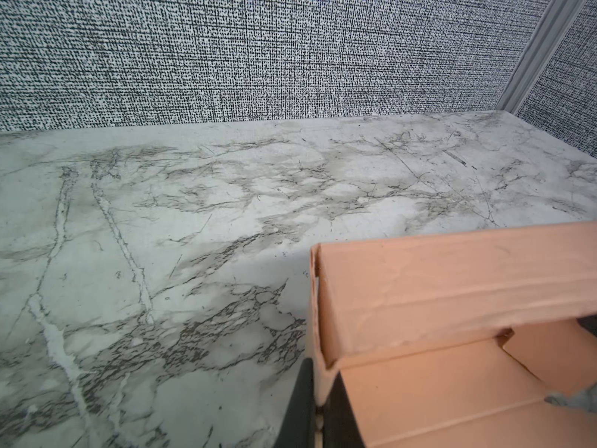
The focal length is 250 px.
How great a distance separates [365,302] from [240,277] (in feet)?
0.465

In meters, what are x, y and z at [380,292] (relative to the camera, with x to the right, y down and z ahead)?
(0.026, 0.021, 0.077)

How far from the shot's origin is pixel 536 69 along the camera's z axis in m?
0.517

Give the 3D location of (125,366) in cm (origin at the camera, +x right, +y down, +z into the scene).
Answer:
(-10.1, 7.8, 15.4)

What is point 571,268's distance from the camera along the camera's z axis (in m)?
0.091

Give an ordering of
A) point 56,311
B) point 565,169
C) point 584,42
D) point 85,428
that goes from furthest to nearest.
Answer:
point 584,42
point 565,169
point 56,311
point 85,428

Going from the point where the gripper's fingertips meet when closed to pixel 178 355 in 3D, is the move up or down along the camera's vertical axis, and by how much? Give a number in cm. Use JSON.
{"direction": "down", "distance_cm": 2.3}

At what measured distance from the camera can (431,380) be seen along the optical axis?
0.494 feet

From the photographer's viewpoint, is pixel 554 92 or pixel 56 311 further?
pixel 554 92

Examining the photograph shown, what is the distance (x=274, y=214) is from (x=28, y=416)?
19.1 cm

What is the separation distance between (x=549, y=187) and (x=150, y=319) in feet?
1.603

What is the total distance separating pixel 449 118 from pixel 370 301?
1.718 ft

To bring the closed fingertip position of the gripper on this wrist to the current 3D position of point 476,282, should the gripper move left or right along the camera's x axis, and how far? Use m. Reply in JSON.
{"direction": "right", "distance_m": 0.055}

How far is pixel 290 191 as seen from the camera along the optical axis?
27.9 centimetres

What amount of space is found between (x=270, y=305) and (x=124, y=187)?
7.67 inches

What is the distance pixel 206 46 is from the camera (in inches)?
14.17

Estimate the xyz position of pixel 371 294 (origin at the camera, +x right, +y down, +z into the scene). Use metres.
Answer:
(0.023, 0.021, 0.077)

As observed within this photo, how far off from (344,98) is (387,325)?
461 millimetres

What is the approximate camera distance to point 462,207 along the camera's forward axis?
0.921 ft

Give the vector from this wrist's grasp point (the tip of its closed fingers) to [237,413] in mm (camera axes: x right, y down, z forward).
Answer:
(-40, 45, 46)

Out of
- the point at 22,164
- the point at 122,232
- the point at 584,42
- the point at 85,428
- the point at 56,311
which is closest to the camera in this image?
the point at 85,428

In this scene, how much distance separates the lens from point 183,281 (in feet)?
0.637

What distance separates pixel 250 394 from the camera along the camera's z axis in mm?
145

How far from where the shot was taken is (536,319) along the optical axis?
2.86 inches

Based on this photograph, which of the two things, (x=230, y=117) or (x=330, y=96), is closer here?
(x=230, y=117)

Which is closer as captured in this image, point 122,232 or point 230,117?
point 122,232

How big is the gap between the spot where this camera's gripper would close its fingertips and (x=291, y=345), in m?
0.076
